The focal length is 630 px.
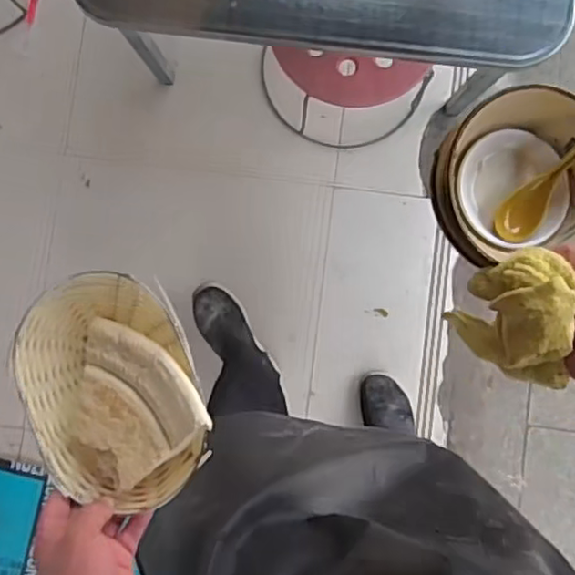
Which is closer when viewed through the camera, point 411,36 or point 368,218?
point 411,36

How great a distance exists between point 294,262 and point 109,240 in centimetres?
41.0

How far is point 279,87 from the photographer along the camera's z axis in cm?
129.9

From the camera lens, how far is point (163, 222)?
1.379m

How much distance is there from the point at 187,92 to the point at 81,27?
0.873 ft

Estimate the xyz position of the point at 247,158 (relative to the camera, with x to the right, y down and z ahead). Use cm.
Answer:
(-8.8, -28.4, 134.6)

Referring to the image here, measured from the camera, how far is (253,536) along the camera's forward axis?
2.248ft

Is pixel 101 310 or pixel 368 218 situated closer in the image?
pixel 101 310

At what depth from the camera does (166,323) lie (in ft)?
1.842

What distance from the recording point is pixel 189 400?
0.548 m

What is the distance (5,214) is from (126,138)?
0.312m

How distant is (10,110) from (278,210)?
24.55 inches

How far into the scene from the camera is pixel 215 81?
4.302 ft

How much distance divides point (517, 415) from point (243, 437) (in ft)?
2.564

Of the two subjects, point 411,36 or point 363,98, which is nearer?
point 411,36

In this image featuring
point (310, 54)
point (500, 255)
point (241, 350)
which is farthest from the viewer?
point (241, 350)

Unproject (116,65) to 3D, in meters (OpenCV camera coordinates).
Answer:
(-0.373, -0.484, 1.308)

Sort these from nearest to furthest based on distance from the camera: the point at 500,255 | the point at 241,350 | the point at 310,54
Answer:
the point at 500,255 < the point at 310,54 < the point at 241,350

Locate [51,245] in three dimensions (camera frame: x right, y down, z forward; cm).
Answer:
(-51.5, -9.3, 134.9)

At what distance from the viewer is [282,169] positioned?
1341 millimetres

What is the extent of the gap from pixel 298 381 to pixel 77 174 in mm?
653

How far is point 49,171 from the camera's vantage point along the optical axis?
4.360ft

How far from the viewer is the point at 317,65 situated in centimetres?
104.7
